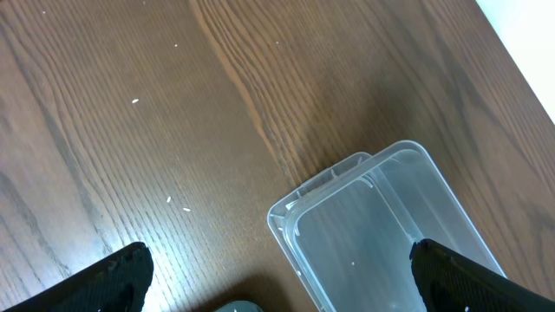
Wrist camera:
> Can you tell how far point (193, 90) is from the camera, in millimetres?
Approximately 315 millimetres
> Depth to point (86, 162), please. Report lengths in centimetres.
Approximately 28.9 centimetres
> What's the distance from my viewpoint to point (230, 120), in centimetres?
Approximately 31.6 centimetres
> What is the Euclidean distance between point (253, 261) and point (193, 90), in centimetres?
Approximately 19.8 centimetres
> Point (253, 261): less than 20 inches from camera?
Yes
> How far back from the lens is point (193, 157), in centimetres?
Approximately 30.4 centimetres
